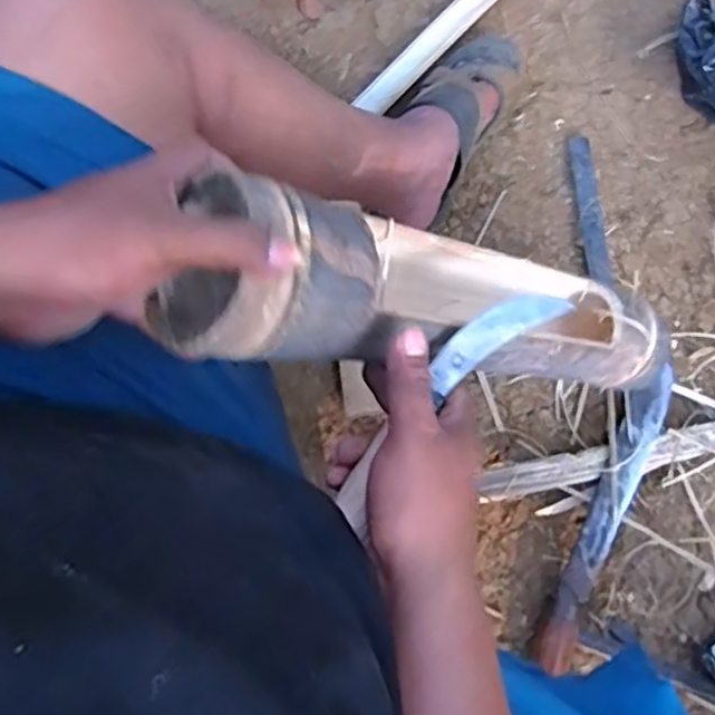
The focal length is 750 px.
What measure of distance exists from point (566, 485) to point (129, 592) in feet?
1.909

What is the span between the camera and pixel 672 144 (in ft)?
2.712

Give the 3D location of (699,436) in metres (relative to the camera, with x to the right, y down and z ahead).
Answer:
(0.349, 0.082, 0.745)

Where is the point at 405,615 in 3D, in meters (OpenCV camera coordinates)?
(0.025, 0.115, 0.371)

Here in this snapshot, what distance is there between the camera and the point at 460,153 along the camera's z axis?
80.5cm

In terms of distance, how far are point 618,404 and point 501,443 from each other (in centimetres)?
12.7

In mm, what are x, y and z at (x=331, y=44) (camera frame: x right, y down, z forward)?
(-33, -390, 907)

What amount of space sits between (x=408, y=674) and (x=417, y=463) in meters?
0.090

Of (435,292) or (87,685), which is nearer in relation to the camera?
(87,685)

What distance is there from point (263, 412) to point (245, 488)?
0.112m

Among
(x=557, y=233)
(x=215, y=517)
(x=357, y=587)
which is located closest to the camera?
(x=215, y=517)

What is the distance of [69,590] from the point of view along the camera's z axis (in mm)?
238

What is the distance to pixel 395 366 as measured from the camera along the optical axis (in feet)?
1.307

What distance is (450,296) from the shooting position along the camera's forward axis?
58.0 cm

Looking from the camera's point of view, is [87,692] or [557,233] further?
[557,233]

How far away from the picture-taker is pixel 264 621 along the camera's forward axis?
0.931 feet

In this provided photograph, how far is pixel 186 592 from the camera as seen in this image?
0.270 meters

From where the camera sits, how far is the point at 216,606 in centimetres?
27.4

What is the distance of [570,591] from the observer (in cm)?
71.6

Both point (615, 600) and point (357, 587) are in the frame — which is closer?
point (357, 587)

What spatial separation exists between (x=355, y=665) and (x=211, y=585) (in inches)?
2.77

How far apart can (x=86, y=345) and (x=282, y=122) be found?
0.257 m

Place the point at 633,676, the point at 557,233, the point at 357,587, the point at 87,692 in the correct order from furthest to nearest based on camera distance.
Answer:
the point at 557,233 > the point at 633,676 > the point at 357,587 > the point at 87,692
